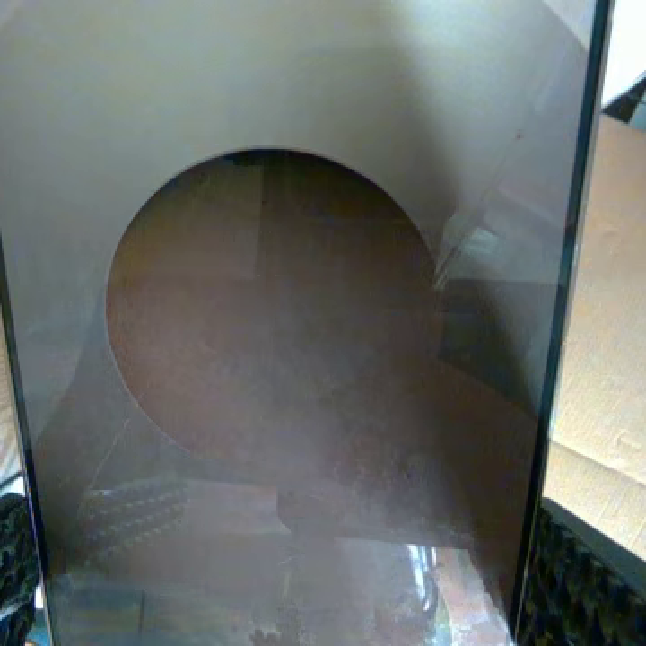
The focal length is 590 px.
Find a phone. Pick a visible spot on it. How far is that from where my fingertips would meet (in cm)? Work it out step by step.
Where the fingertips would meet: at (274, 530), depth ~ 9.5 cm
Phone: at (286, 169), depth ~ 7.7 cm
Ahead = object depth - fingertip depth = 7.7 - 9.5 = -1.8 cm
Right of the fingertips ~ 0.2 cm
Down from the fingertips ~ -5.4 cm
Total distance = sqrt(ahead**2 + right**2 + down**2) = sqrt((-1.8)**2 + 0.2**2 + (-5.4)**2) = 5.7 cm
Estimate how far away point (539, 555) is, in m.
0.091
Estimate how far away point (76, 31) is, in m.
0.072
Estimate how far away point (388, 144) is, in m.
0.075
